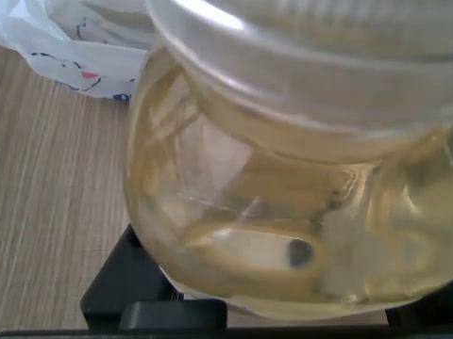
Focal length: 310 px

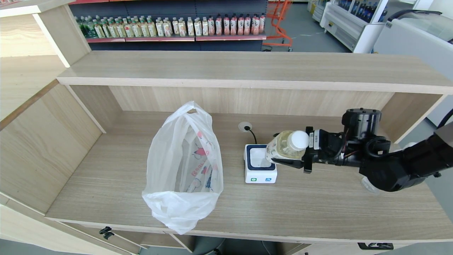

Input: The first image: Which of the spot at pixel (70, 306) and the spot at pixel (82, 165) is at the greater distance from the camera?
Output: the spot at pixel (82, 165)
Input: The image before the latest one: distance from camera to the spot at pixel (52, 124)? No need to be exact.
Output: 11 inches
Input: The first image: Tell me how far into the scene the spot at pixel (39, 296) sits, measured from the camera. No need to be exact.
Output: 8 inches
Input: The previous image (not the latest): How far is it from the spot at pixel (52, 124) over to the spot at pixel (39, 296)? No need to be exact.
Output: 6 inches
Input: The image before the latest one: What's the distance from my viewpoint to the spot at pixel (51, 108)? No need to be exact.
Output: 11 inches
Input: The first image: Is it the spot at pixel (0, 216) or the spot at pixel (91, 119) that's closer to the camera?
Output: the spot at pixel (0, 216)
